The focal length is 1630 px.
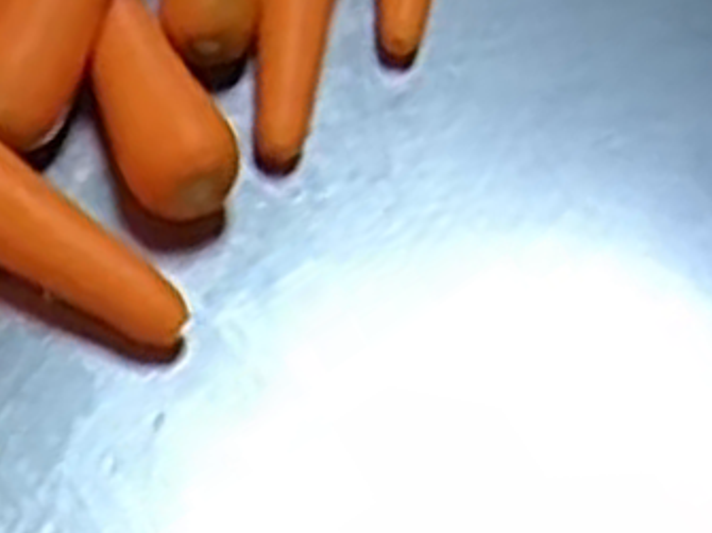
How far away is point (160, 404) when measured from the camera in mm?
646

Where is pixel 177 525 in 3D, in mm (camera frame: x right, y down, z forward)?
(-67, 97, 615)

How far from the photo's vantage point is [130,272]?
650 millimetres

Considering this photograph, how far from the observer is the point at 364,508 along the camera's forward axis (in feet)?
2.059

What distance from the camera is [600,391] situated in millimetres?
665

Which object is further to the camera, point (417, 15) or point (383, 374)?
point (417, 15)

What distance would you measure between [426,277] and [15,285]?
173 mm

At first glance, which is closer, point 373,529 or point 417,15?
point 373,529

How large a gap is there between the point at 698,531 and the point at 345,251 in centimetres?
18.2

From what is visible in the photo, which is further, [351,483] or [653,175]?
[653,175]

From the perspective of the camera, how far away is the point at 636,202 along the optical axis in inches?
28.30

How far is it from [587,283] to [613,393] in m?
0.054

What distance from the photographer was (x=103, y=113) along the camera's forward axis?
2.303 ft

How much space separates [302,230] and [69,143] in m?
0.115

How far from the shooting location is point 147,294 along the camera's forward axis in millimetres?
650

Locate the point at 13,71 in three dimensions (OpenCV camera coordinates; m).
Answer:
(-0.147, -0.084, 0.685)

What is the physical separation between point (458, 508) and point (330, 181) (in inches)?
6.31

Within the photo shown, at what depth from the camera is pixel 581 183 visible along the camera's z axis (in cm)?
72.0

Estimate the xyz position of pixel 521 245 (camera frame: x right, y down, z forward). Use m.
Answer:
(0.071, -0.009, 0.706)

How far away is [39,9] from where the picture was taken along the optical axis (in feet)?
2.272

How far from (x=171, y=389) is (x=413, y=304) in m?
0.110
